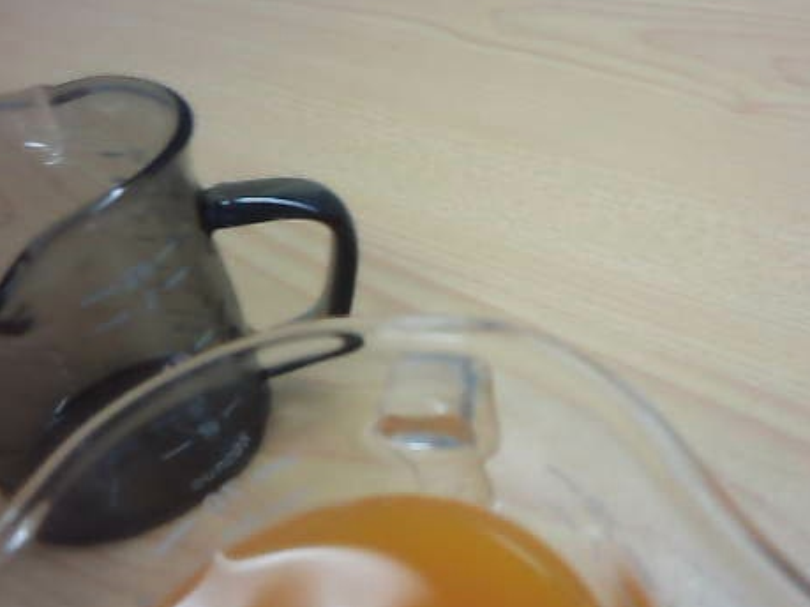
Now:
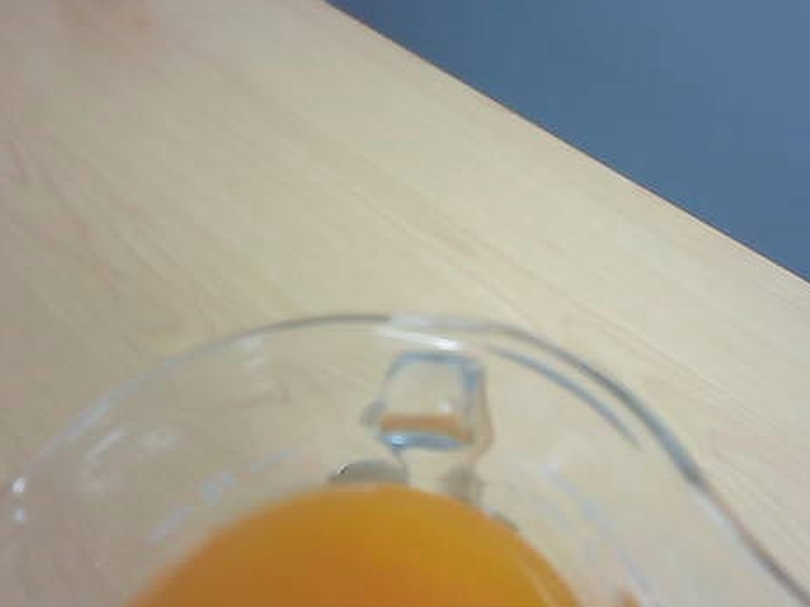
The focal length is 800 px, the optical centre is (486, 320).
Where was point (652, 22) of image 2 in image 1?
out of view
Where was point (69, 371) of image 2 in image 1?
out of view
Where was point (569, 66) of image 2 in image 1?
out of view
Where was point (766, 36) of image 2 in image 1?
out of view
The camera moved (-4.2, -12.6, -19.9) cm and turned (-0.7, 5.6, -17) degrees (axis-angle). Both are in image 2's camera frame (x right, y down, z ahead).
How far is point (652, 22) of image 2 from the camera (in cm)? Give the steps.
Match in image 1: out of view, so can't triangulate
Depth by eye ≈ 171.3 cm
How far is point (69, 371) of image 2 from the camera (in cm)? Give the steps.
Match in image 1: out of view, so can't triangulate
Depth by eye ≈ 41.6 cm
